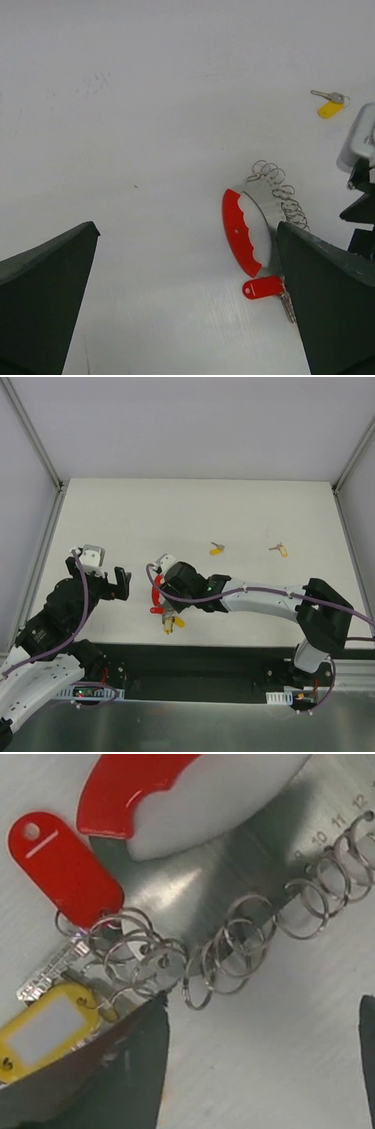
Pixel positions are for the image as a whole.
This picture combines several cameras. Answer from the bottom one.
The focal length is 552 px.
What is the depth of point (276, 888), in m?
0.210
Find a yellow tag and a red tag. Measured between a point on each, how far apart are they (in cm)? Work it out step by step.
Yellow tag: pixel (41, 1035), depth ≈ 20.8 cm
Red tag: pixel (62, 864), depth ≈ 19.9 cm
Difference in the image plane ≈ 6.4 cm
Depth difference = 20.8 − 19.9 = 0.9 cm
Straight-line distance = √(difference in the image plane² + depth difference²) = √(6.4² + 0.9²) = 6.5 cm
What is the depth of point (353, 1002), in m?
0.220
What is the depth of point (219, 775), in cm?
20.1
